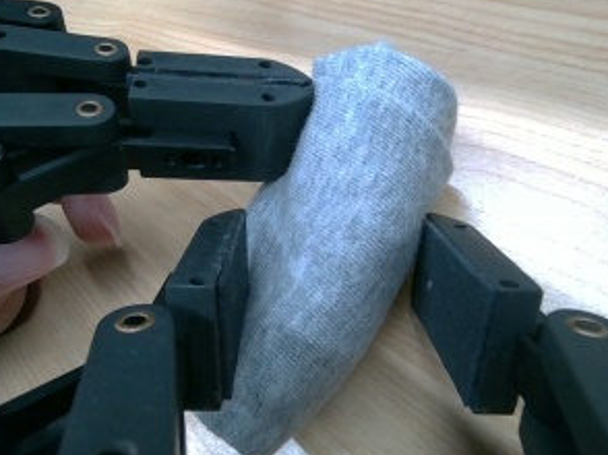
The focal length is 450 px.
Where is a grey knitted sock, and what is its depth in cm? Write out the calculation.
Location: (333, 218)
Opposite edges: (233, 447), (411, 58)
Span in the image = √((411 − 233)² + (447 − 58)²) = 428 px
True span ≈ 8.1 cm
Distance from the camera = focal length × true span / span in the image = 450 × 8.1 / 428 = 8.5 cm
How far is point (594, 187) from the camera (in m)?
0.105
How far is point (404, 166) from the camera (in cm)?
8.3
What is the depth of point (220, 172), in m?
0.105
